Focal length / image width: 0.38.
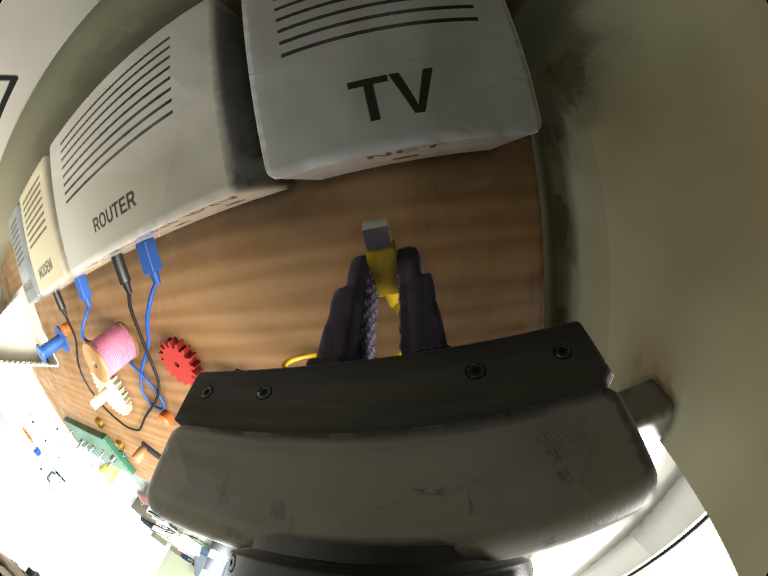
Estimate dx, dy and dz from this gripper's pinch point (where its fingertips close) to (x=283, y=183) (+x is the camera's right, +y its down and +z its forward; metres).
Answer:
(-0.064, -0.054, 0.011)

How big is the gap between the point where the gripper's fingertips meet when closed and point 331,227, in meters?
0.060

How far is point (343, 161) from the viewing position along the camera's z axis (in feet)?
0.366

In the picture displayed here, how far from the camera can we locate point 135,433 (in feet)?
1.073

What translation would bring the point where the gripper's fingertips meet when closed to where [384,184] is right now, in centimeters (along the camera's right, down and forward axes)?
(-0.2, -5.6, 2.5)

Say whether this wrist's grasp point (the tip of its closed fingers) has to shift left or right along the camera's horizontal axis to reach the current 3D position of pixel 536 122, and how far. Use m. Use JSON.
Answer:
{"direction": "right", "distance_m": 0.060}

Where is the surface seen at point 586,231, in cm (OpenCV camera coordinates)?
(14.8, -4.1, 17.2)

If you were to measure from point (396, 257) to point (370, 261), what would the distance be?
0.012 metres

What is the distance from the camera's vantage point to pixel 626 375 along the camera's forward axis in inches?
5.35

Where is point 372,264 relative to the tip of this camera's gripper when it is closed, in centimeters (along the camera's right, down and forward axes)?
(-0.7, 0.0, -1.7)

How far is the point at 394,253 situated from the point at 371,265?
12mm

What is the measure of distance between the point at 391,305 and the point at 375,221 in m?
0.048

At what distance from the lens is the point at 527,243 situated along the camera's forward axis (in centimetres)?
18.3

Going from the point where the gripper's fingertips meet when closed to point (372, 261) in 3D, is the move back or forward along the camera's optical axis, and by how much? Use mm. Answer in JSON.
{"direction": "back", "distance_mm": 18}

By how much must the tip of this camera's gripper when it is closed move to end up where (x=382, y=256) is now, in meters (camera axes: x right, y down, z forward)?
(-0.003, -0.004, -0.020)

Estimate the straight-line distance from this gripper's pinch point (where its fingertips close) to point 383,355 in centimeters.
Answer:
9.3

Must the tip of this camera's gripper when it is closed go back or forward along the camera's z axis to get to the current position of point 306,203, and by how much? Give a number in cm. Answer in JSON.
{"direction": "forward", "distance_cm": 3.2}

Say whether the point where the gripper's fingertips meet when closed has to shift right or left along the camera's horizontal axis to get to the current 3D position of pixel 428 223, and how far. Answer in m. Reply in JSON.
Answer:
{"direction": "right", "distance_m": 0.027}

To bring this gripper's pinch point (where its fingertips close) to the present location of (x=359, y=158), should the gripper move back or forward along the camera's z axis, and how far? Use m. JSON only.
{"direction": "back", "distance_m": 0.039}

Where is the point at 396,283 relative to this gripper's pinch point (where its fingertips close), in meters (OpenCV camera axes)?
(0.004, 0.009, -0.011)
